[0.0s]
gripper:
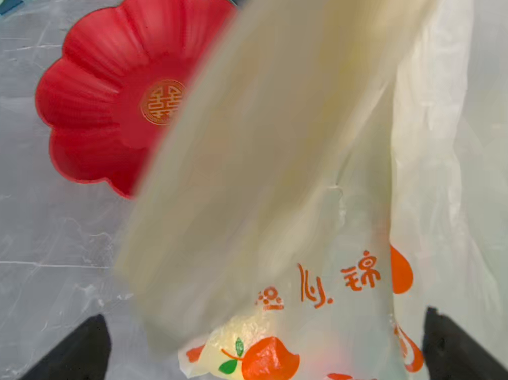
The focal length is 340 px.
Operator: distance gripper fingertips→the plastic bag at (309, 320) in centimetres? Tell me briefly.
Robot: Close to 16.5 centimeters.
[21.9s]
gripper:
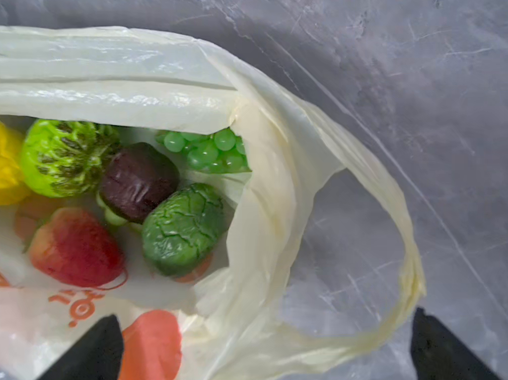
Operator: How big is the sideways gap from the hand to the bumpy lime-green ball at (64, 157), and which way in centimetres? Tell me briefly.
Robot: 14.9 centimeters to the left, more or less.
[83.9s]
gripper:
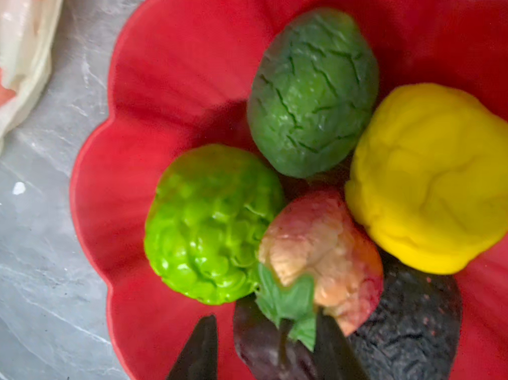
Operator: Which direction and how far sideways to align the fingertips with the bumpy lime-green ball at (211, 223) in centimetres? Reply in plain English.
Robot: 2.0 centimeters to the left to line up with the bumpy lime-green ball at (211, 223).
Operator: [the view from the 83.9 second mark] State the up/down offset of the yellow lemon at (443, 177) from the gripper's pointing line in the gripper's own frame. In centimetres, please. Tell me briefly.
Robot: Roughly 2.4 centimeters up.
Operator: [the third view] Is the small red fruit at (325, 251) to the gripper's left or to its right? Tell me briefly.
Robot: Should be right.
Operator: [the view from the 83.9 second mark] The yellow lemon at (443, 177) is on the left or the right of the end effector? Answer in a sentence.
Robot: Pretty sure it's right.
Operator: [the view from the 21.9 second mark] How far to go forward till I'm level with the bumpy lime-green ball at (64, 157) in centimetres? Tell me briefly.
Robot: 16.8 centimeters.
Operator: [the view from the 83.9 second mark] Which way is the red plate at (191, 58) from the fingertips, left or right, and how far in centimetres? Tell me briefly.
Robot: 3.4 centimeters to the left or so.
